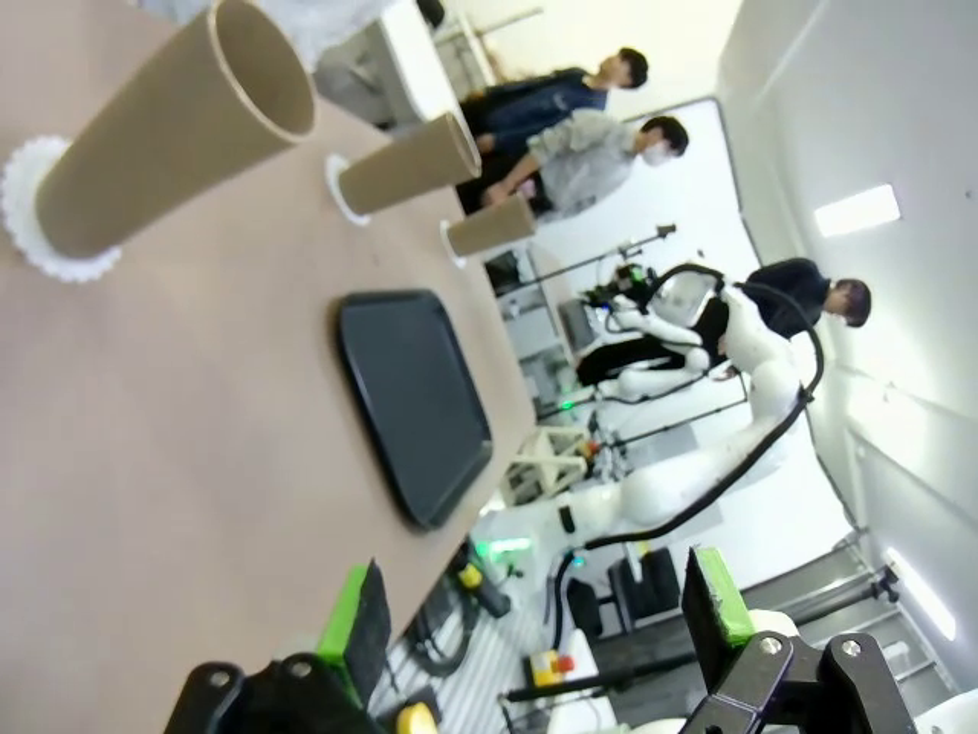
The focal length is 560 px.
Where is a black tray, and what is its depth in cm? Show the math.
Pixel: (422, 412)
Opposite edges: (377, 292), (457, 504)
Apparent size = sqrt((457 - 377)**2 + (504 - 292)**2) = 227 px
Physical size ~ 26.5 cm
Distance = focal length * physical size / apparent size = 560 * 26.5 / 227 = 65.4 cm
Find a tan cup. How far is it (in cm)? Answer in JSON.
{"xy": [222, 98], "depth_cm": 18.9}
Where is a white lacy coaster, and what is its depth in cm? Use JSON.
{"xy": [38, 153], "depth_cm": 23.3}
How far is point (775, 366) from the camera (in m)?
1.015
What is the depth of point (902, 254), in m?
2.577
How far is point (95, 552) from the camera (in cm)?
22.1
